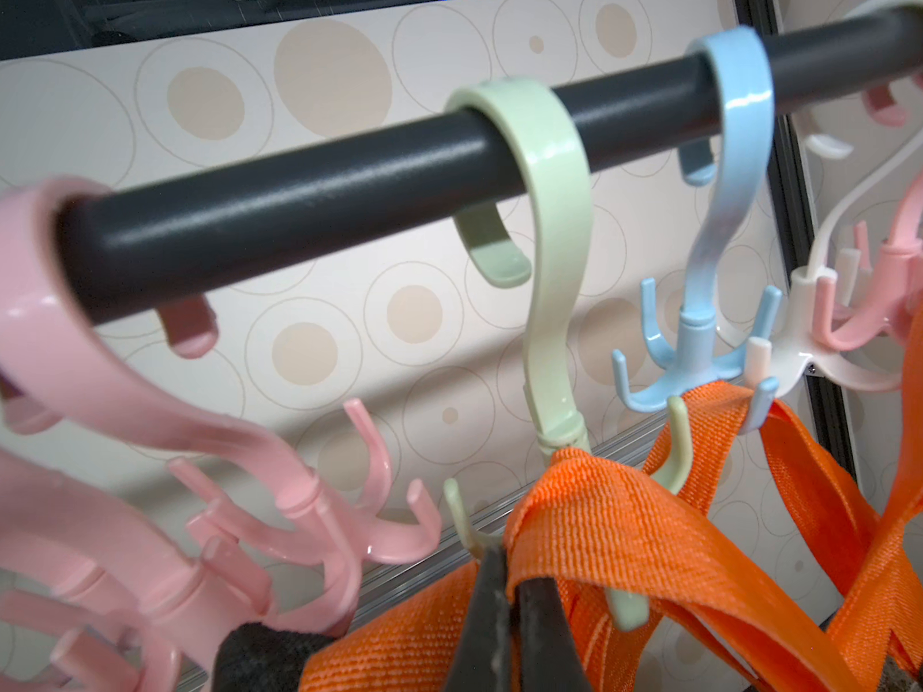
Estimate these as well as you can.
The gap between the jaw tips and the pale green plastic hook near (555, 287) is about 6 cm.
